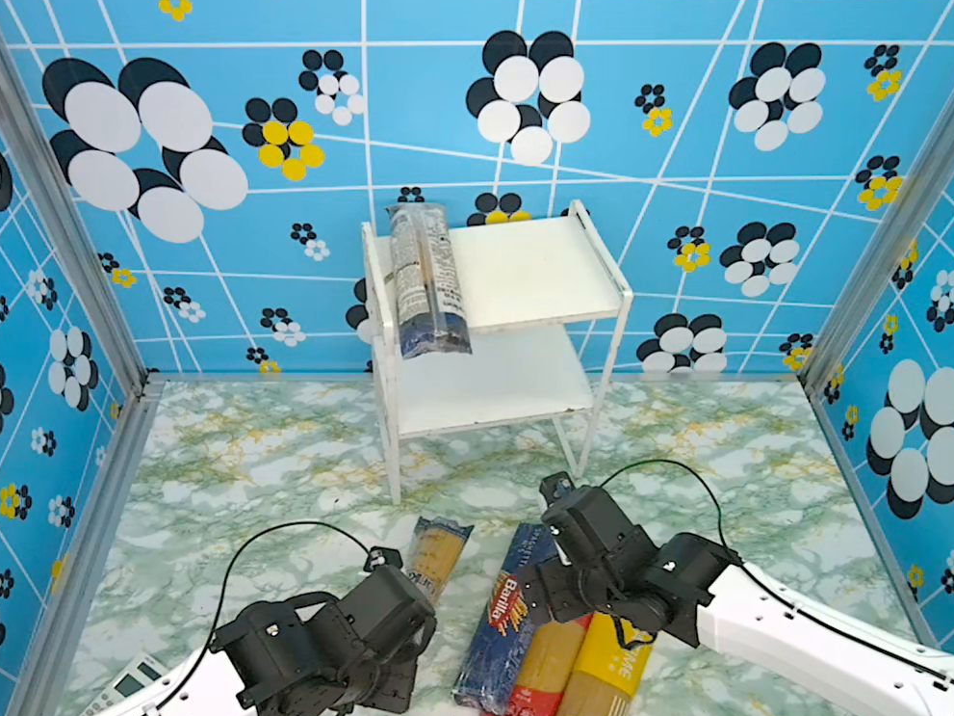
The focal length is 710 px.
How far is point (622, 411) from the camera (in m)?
1.182
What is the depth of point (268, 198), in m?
1.013
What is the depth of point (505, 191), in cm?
101.3
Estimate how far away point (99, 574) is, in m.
0.998
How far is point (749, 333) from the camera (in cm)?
119.6
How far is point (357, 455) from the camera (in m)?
1.123
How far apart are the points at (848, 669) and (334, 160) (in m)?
0.834
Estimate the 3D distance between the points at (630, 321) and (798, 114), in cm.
36.8
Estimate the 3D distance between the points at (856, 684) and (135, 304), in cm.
109.0
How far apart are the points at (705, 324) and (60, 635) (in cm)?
108.9
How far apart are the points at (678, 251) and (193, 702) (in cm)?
93.3
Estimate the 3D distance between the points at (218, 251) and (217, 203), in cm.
8.1
